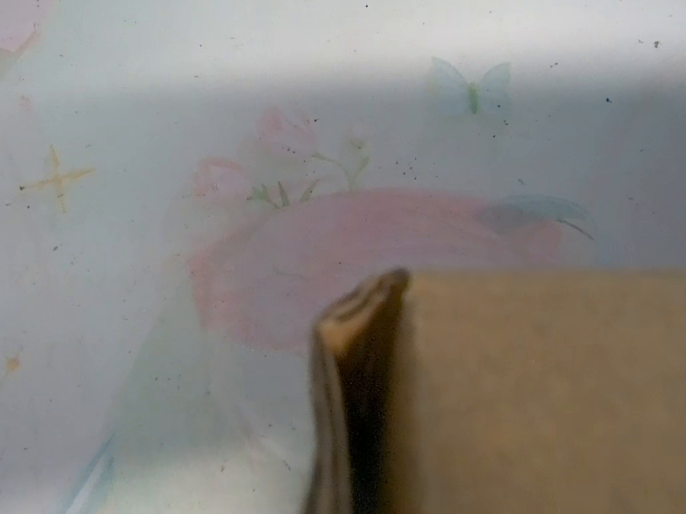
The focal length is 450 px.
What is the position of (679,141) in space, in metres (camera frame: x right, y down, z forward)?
(0.169, -0.053, 0.230)

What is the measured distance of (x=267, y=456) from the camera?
0.562ft

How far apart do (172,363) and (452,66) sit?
0.188 metres

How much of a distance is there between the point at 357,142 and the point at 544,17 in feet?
0.412

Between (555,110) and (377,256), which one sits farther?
(555,110)

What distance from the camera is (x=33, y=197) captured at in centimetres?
20.0

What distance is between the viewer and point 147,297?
189mm

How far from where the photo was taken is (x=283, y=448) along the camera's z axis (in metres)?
0.172

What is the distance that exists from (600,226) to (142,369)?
212 mm

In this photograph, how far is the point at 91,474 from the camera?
166 millimetres

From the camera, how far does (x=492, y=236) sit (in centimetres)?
20.8

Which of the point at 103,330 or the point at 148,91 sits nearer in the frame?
the point at 103,330

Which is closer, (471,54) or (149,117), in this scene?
(149,117)

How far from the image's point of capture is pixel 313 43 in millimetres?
235

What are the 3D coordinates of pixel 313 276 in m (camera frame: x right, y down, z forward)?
(-0.013, 0.009, 0.196)

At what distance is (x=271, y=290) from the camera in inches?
7.59

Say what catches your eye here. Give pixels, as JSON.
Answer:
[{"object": "box", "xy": [348, 413]}]

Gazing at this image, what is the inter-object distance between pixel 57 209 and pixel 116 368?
0.073 m
